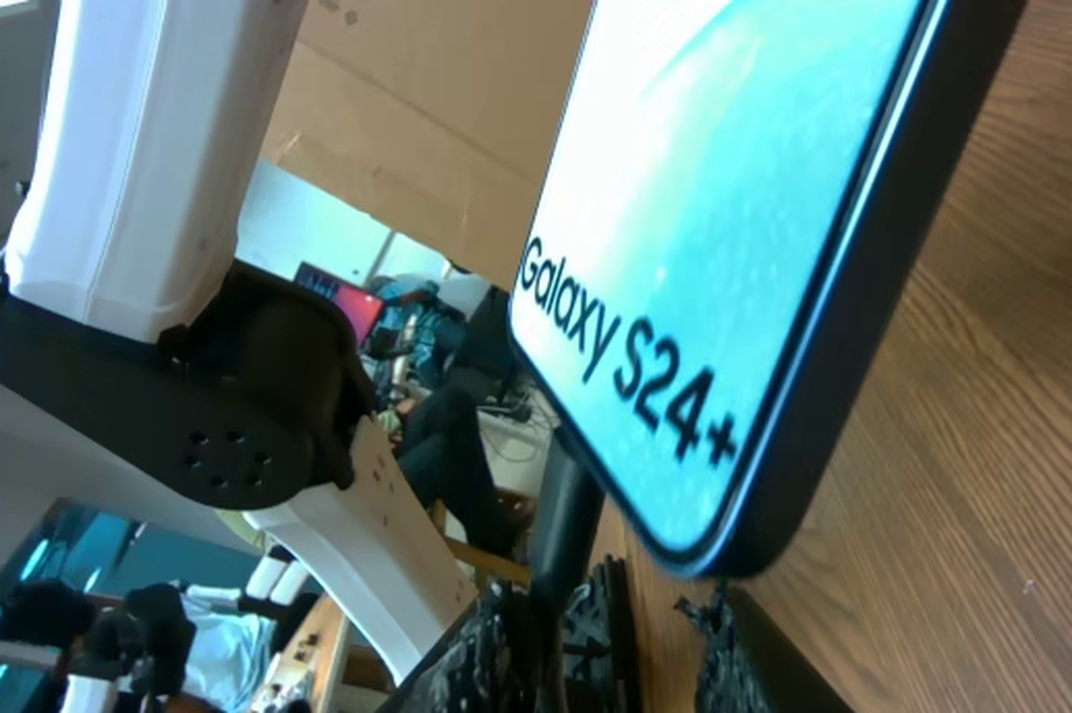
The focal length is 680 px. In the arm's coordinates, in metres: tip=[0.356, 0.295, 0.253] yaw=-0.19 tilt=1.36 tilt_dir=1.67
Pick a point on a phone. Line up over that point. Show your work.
Phone: pixel (764, 131)
Spot straight below the gripper: (629, 616)
Offset right in the picture ≈ 0.058 m
Offset up in the picture ≈ 0.015 m
Picture right, in the arm's axes = (cos(yaw), sin(yaw)) = (cos(-0.19), sin(-0.19)) = (0.982, -0.189)
Picture up, in the arm's axes = (-sin(yaw), cos(yaw)) = (0.189, 0.982)
Move = offset right × picture right + offset up × picture up = 0.058 × (0.982, -0.189) + 0.015 × (0.189, 0.982) = (0.060, 0.004) m
Target = tip + move = (0.356, 0.295) + (0.060, 0.004) = (0.416, 0.299) m
Distance to move = √(0.060² + 0.004²) = 0.060 m
Lined up to begin with (within 0.02 m)? 0.060 ≥ 0.02, so no
